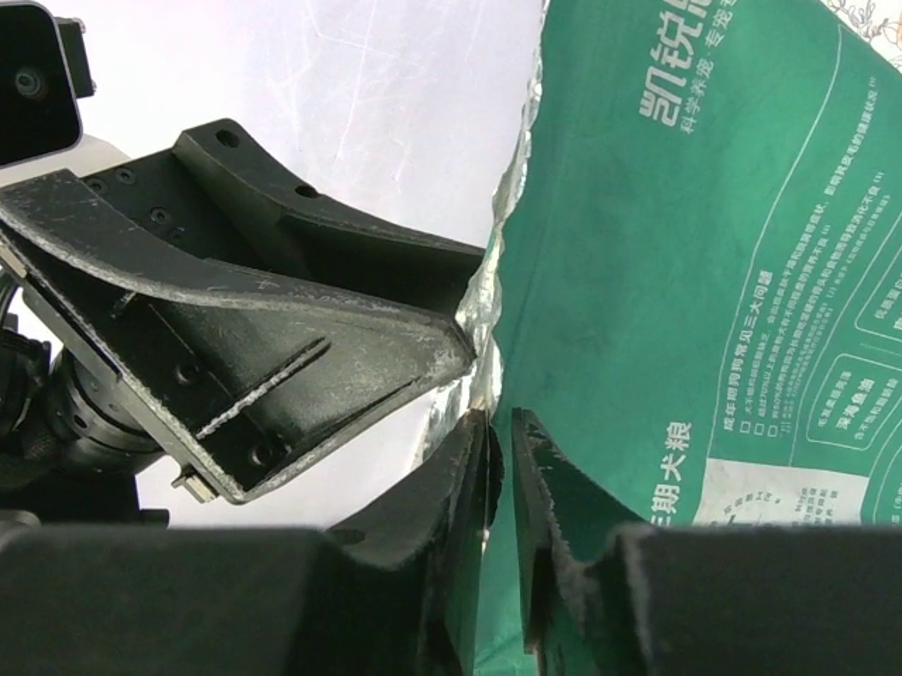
Question: How far does the TCP still need to travel forward to reach the level of the teal bag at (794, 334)? Tell me briefly.
Answer: Looks like 3.3 cm.

Question: how much to nudge the hand left or right for the teal bag
Tell me briefly.
Answer: Roughly 8.5 cm to the right for the teal bag.

